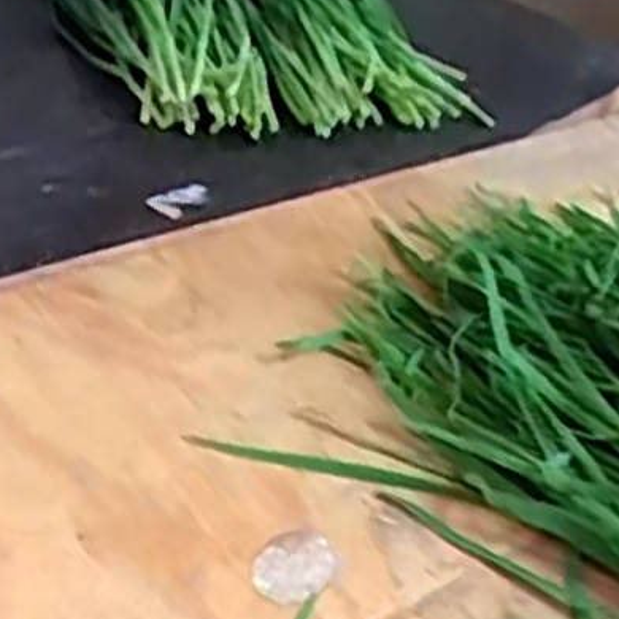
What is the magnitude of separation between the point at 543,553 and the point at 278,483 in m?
0.128

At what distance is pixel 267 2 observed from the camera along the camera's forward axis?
39.23 inches

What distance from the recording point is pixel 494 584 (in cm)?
53.6

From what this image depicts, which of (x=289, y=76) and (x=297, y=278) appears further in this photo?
(x=289, y=76)

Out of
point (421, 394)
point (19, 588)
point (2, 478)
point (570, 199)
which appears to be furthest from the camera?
point (570, 199)

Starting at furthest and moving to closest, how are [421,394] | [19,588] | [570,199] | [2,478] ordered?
[570,199] → [421,394] → [2,478] → [19,588]

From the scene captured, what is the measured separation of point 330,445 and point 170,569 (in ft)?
0.392

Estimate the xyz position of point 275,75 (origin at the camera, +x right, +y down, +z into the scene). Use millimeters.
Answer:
(-28, -186, 942)

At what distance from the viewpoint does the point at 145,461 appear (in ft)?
1.856

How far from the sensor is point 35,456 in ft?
1.836

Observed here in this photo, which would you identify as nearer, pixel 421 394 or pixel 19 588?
pixel 19 588

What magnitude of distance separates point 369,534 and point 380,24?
0.542 metres

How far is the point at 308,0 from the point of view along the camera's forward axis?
0.982 m

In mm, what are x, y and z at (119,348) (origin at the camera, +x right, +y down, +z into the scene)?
(-103, 21, 631)

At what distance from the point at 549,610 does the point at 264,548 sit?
130 millimetres

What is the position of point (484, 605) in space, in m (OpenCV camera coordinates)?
(0.078, 0.132, 0.524)

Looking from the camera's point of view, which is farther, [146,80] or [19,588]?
[146,80]

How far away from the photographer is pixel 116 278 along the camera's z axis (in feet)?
2.229

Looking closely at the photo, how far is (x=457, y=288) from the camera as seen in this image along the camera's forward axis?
690mm

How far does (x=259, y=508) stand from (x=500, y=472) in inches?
4.75

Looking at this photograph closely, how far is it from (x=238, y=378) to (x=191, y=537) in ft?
0.389

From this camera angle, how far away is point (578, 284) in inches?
27.04

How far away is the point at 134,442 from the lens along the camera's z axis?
0.575 meters
